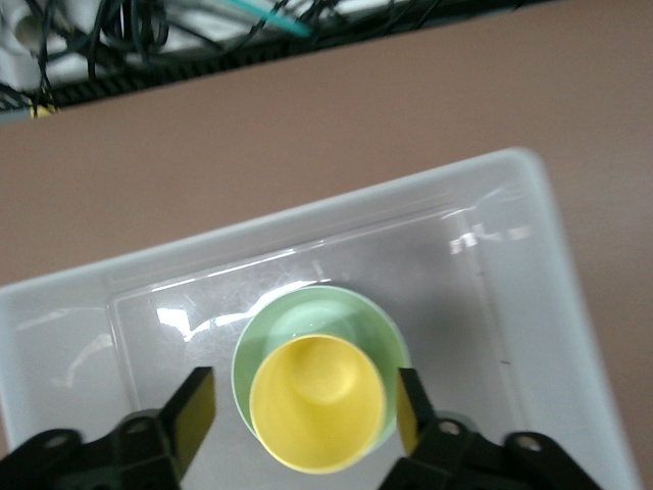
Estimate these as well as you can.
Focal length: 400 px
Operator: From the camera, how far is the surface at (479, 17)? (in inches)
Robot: 13 in
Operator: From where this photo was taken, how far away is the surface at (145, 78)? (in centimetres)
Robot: 35 cm
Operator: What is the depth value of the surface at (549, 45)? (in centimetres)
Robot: 32 cm
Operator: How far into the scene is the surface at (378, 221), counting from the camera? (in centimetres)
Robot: 31 cm
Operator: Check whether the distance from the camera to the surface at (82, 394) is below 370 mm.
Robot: yes
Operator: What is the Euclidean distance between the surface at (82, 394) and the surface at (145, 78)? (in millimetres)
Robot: 266 mm
